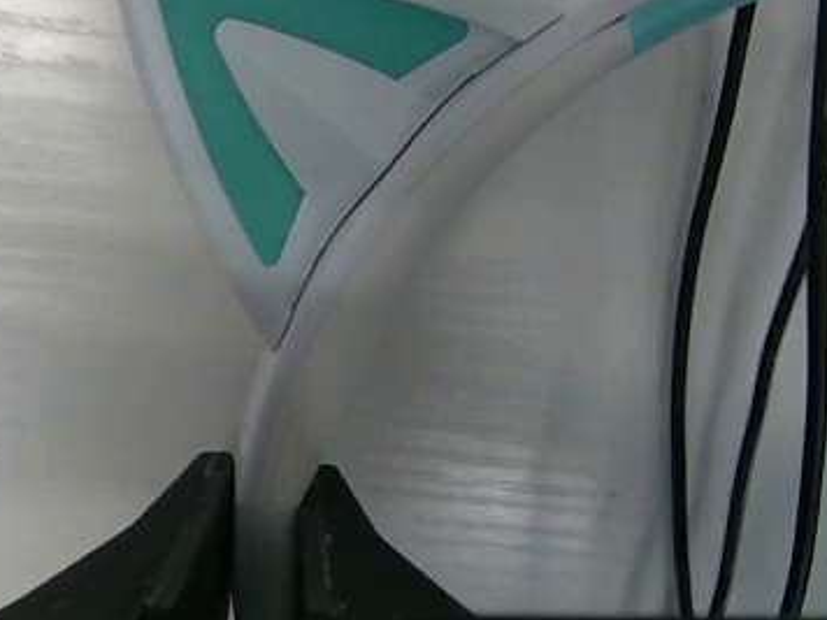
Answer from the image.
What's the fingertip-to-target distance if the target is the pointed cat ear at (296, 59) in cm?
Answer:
about 6.9 cm
